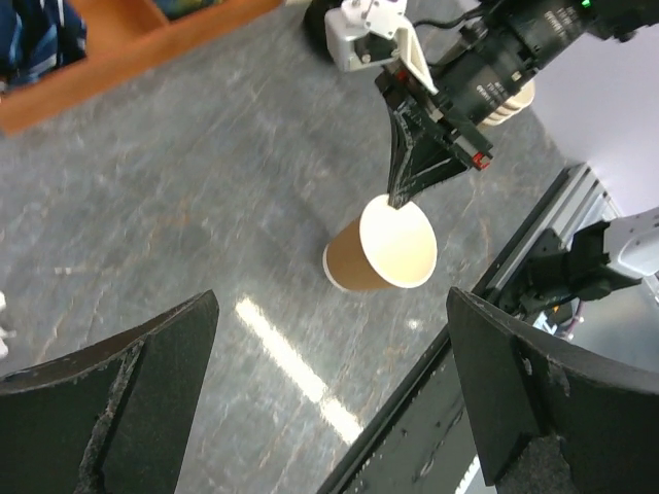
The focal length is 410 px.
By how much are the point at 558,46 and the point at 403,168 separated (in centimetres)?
13.5

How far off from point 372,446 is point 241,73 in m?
0.452

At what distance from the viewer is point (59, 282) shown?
1.133 ft

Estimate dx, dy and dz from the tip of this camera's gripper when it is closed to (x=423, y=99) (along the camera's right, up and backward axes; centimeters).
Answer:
(6.2, 12.1, -12.8)

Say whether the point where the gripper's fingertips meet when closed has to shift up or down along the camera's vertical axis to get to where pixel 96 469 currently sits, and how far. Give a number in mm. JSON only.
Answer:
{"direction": "down", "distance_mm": 23}

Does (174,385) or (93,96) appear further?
(93,96)

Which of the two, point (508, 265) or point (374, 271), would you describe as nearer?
point (374, 271)

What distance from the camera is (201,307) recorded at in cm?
13.1

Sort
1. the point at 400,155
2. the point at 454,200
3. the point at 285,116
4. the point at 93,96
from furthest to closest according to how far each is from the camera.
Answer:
1. the point at 454,200
2. the point at 285,116
3. the point at 93,96
4. the point at 400,155

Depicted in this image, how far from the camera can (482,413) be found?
4.47 inches

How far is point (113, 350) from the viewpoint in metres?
0.090

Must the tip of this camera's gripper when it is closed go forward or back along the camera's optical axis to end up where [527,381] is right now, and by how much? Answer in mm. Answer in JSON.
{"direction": "back", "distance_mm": 62}

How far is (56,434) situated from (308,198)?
1.384 feet

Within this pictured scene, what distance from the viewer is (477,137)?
29.7 centimetres

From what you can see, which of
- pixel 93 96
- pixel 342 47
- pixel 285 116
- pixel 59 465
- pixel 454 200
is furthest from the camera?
pixel 454 200

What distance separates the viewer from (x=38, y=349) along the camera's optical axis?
0.328 meters

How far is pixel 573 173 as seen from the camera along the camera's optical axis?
0.761 m

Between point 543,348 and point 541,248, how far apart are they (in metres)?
0.618

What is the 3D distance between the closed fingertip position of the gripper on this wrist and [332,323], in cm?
31.3

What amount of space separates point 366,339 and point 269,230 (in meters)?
0.168

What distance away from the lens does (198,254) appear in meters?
0.404

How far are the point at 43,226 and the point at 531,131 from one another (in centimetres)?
73.5

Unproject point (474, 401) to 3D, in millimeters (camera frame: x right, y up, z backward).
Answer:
(41, -46, -120)

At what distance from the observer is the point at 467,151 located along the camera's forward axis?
30.7cm

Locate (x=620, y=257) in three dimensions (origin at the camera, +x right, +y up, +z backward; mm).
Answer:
(334, -11, -469)

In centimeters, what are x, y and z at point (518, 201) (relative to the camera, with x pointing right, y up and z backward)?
(29.8, 7.7, -65.5)

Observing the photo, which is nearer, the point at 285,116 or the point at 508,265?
the point at 285,116
